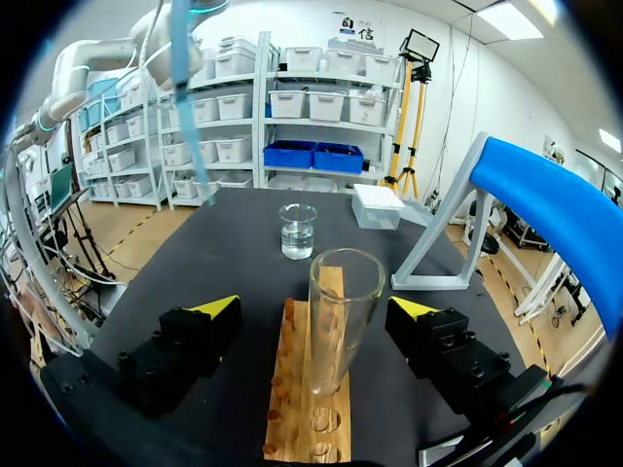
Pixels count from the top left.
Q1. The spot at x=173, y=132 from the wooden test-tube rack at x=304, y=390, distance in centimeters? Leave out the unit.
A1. 293.8

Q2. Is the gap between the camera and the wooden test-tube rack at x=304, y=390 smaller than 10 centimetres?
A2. No.

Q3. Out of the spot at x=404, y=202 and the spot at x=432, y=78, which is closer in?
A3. spot at x=404, y=202

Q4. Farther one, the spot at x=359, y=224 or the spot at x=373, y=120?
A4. spot at x=373, y=120

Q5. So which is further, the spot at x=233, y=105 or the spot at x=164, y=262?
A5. spot at x=233, y=105

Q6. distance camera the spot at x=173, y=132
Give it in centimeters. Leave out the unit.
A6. 198.9

